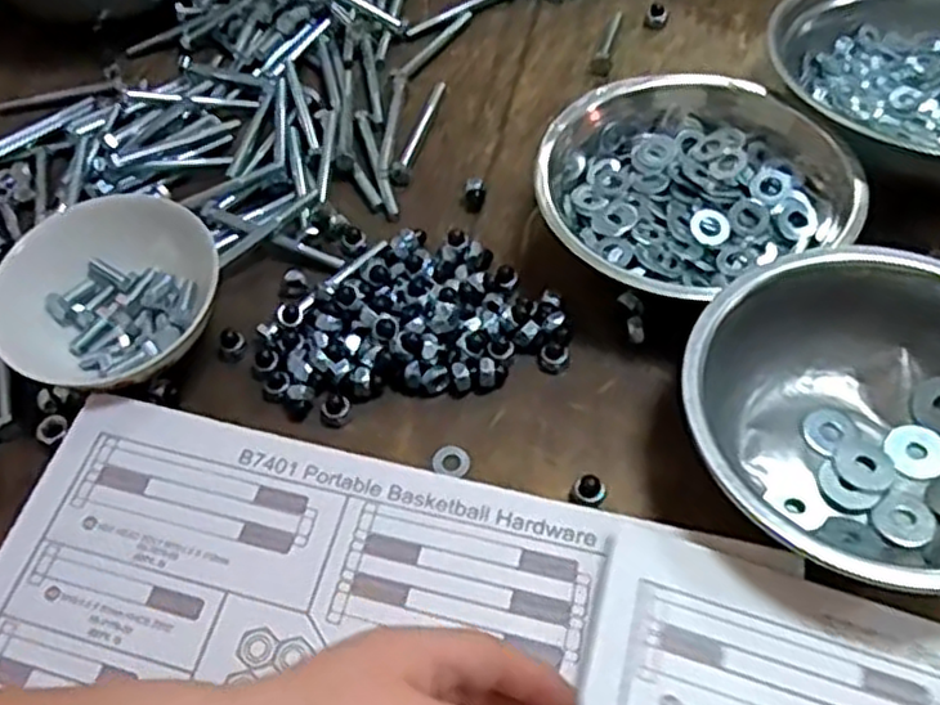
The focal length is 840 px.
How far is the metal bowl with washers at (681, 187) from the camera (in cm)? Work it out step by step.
Edges: (533, 187), (869, 187)
Real size ≈ 21.1 cm
Size in the image = 869 - 533 = 336 px
Depth = focal length · real size / size in the image = 840 · 21.1 / 336 = 52.8 cm
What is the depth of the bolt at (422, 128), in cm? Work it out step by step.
Edges: (439, 81), (396, 184)
Real size ≈ 8.2 cm
Size in the image = √((439 - 396)² + (184 - 81)²) = 112 px
Depth = focal length · real size / size in the image = 840 · 8.2 / 112 = 61.5 cm
